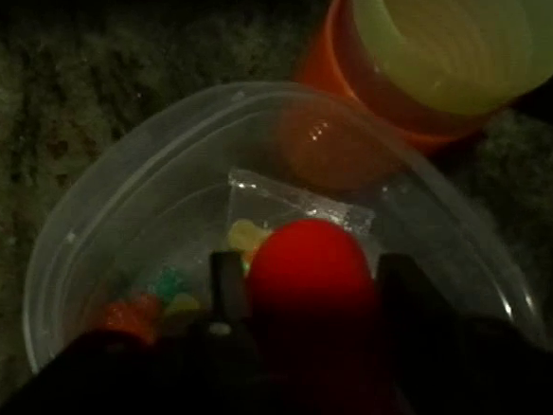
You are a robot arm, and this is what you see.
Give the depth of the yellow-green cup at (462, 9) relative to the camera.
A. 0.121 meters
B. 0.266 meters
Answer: B. 0.266 meters
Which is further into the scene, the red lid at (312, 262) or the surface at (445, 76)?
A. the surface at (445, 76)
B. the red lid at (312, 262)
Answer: A. the surface at (445, 76)
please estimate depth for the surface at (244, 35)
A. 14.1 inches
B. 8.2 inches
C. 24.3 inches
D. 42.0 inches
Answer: A. 14.1 inches
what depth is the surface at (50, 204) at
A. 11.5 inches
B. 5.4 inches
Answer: A. 11.5 inches
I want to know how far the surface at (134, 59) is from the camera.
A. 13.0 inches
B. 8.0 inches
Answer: A. 13.0 inches
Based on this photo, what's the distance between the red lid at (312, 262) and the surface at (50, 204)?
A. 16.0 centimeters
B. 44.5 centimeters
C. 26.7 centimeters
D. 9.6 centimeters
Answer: A. 16.0 centimeters
